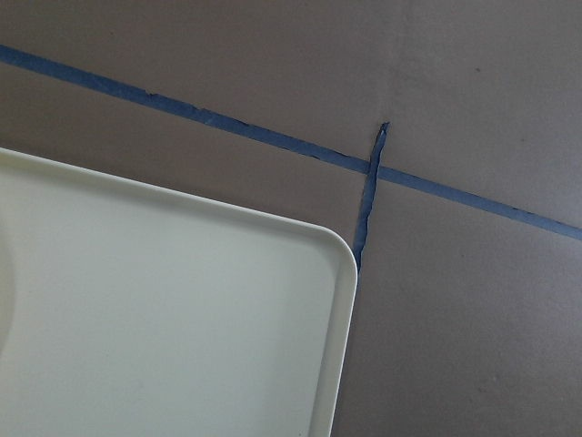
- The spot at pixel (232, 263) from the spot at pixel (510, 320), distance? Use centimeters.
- approximately 23.8 cm
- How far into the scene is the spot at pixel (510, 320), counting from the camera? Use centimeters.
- approximately 35.0 cm
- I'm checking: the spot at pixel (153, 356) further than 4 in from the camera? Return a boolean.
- true
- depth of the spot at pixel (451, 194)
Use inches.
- approximately 13.4 in
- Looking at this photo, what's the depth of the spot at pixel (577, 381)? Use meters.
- approximately 0.369 m
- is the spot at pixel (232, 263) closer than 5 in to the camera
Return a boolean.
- false
